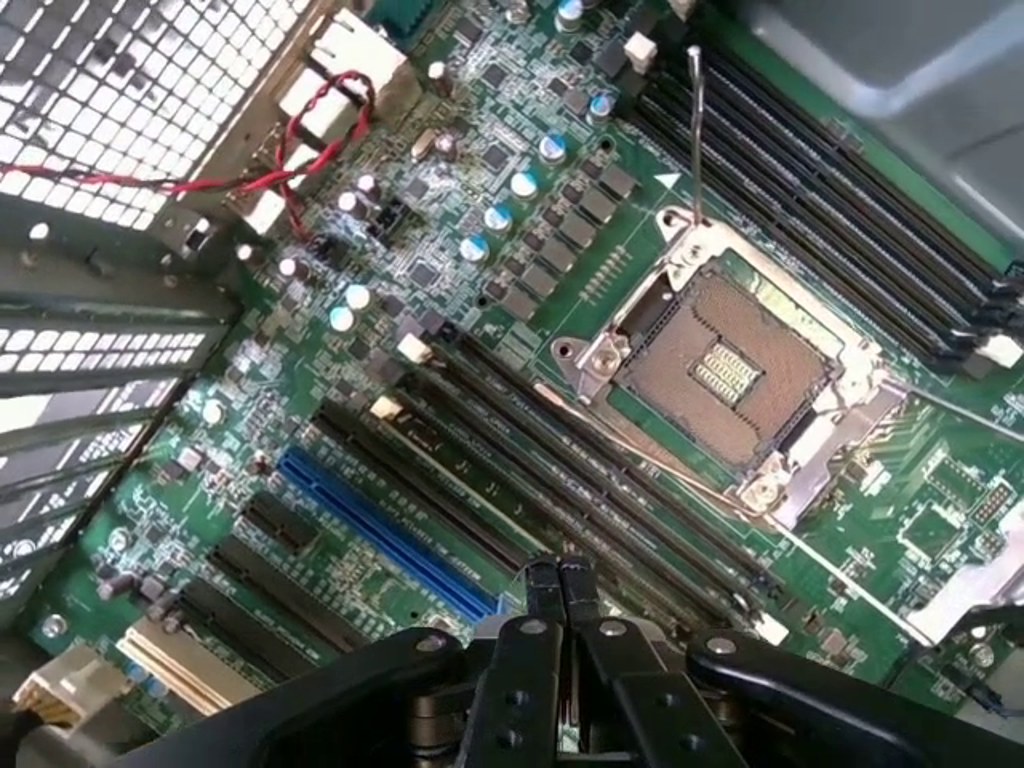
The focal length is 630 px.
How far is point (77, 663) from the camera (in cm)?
21.8
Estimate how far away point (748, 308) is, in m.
0.209
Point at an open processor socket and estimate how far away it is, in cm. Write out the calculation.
Position in the image: (728, 370)
Endpoints: (632, 294), (834, 457)
Apparent span = sqrt((834 - 632)^2 + (457 - 294)^2) = 260 px
Real span: about 8.4 cm
Depth = focal length * real span / apparent span = 630 * 8.4 / 260 = 20.4 cm
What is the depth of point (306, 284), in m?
0.215
